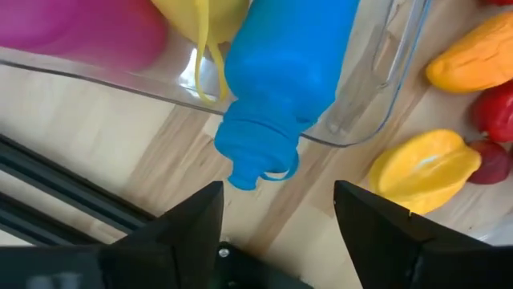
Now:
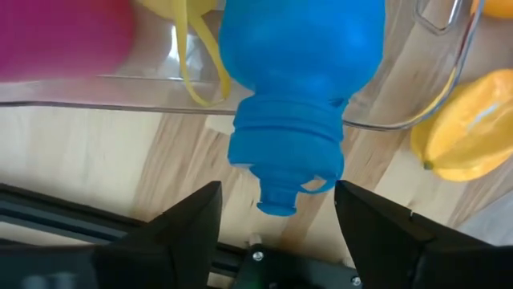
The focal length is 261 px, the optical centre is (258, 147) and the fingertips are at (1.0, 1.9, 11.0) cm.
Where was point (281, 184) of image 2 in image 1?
[250, 165]
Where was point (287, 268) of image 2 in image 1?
[248, 271]
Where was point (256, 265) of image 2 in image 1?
[220, 261]
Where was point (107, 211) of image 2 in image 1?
[102, 187]
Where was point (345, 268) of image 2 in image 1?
[302, 284]
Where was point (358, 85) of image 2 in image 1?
[318, 111]
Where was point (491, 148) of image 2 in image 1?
[430, 188]
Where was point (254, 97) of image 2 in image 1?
[243, 102]
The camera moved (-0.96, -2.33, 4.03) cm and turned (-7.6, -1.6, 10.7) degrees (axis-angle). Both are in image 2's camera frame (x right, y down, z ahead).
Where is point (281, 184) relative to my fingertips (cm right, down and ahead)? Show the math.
Match in image 1: (250, 165)
Lens distortion: small
Corrected for the turn = (250, 165) rotated by (7.6, 1.6, -10.7) degrees = (258, 131)
Parallax in y = 131 - 184 = -53 px
Pixels from centre = 131 - 147 = -16 px
Depth = (focal length * move down - pixels from centre * move ahead) / parallax = (261 * (-2.33) - (-16) * 4.03) / (-53) = (-608.13 - (-64.48)) / (-53) = -543.65 / (-53) = 10.3 cm
Right of the camera = (x - centre x) * depth / focal length = (281 - 258) * 10.3 / 261 = 0.9 cm
Down from the camera = (y - centre y) * depth / focal length = (184 - 147) * 10.3 / 261 = 1.5 cm
Offset = (right, down, depth) - fingertips = (0.9, 1.5, 10.3) - (1.0, 1.9, 11.0) = (-0.1, -0.4, -0.7) cm
Between the fingers? yes
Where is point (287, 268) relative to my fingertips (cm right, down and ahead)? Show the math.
Match in image 1: (248, 271)
Lens distortion: small
Corrected for the turn = (248, 271) rotated by (7.6, 1.6, -10.7) degrees = (274, 230)
Parallax in y = 230 - 268 = -38 px
Pixels from centre = 230 - 147 = 83 px
Depth = (focal length * move down - pixels from centre * move ahead) / parallax = (261 * (-2.33) - 83 * 4.03) / (-38) = (-608.13 - 334.49) / (-38) = -942.62 / (-38) = 24.8 cm
Right of the camera = (x - centre x) * depth / focal length = (287 - 258) * 24.8 / 261 = 2.8 cm
Down from the camera = (y - centre y) * depth / focal length = (268 - 147) * 24.8 / 261 = 11.5 cm
Offset = (right, down, depth) - fingertips = (2.8, 11.5, 24.8) - (1.0, 1.9, 11.0) = (1.8, 9.6, 13.8) cm
Between the fingers? no
